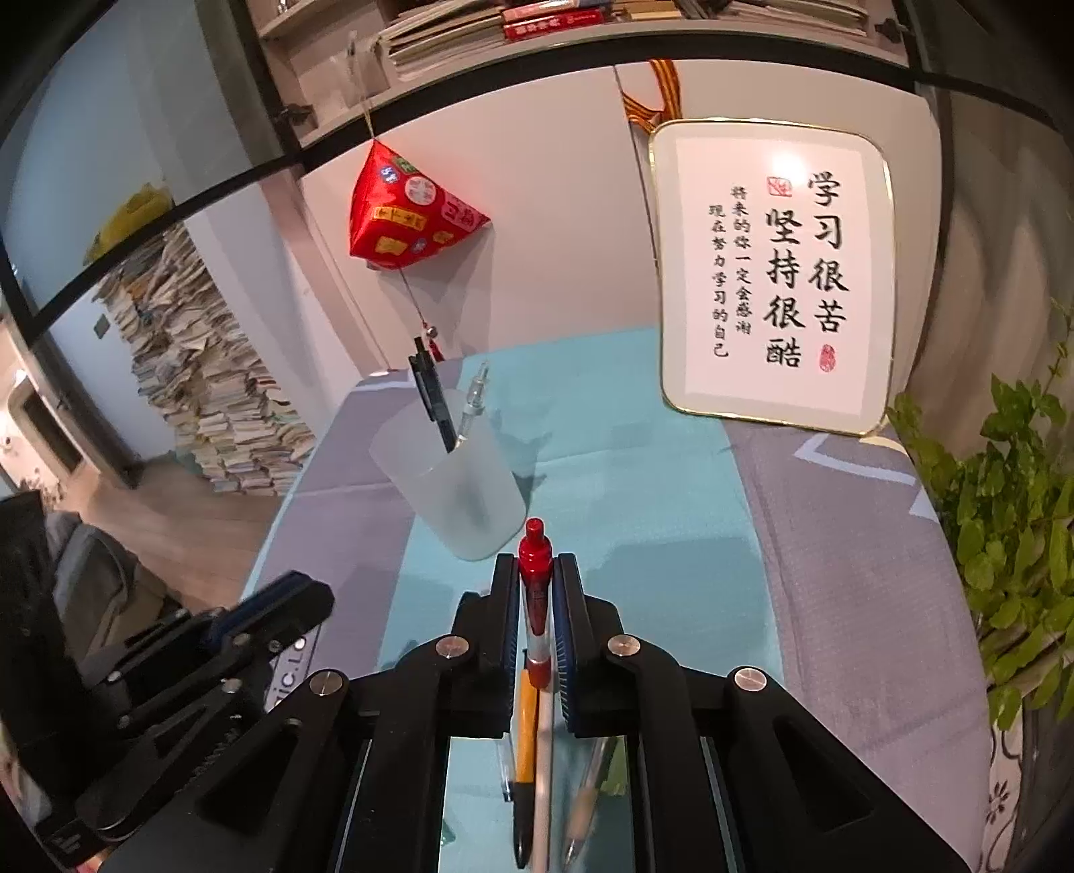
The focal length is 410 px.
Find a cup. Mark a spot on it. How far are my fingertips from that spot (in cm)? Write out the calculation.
Where the fingertips would meet: pixel (537, 572), depth ≈ 12.9 cm
Cup: pixel (464, 492), depth ≈ 24.3 cm
Ahead = object depth - fingertip depth = 24.3 - 12.9 = 11.4 cm
Right of the fingertips ≈ -4.2 cm
Down from the fingertips ≈ -1.6 cm
Total distance = √(ahead² + right² + down²) = √(11.4² + (-4.2)² + (-1.6)²) = 12.3 cm
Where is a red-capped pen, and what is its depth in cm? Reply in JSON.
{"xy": [535, 550], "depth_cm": 12.3}
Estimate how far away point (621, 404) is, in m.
0.353
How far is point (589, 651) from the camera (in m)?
0.081
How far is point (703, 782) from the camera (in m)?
0.044
